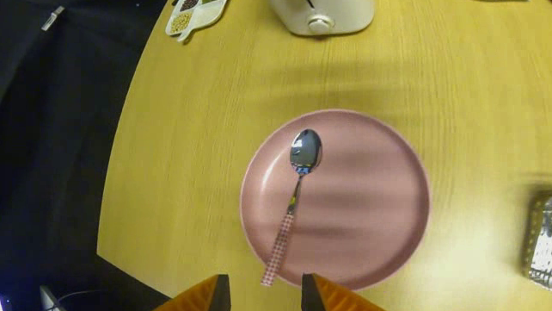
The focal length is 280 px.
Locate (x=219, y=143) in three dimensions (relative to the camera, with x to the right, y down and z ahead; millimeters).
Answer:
(-80, -20, 398)

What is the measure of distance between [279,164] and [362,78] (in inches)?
6.22

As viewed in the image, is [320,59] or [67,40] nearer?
[320,59]

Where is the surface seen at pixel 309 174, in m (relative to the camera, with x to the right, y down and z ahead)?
(0.037, 0.024, 0.316)

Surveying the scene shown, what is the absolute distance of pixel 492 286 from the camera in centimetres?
19.2

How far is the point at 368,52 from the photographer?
0.328m

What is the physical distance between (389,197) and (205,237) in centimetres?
25.1

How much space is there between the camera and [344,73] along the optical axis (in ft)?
1.105

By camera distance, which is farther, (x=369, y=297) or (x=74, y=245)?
(x=74, y=245)

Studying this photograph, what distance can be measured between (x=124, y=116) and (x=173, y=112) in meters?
0.166

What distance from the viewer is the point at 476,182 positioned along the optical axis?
0.767ft

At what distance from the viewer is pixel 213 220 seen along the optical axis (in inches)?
14.54

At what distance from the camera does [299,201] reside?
313 mm

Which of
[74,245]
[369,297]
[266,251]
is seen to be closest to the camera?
[369,297]

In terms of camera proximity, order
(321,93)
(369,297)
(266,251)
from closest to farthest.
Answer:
(369,297) < (266,251) < (321,93)

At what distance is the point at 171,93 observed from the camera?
0.484 m

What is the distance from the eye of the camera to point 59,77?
697mm

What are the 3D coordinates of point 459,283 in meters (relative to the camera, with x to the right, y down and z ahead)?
(0.189, 0.145, 0.212)

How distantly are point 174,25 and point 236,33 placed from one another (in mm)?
196

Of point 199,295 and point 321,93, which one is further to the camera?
point 321,93

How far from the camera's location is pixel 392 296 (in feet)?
0.791

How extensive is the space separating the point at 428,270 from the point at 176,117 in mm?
445

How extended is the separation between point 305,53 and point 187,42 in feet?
0.916
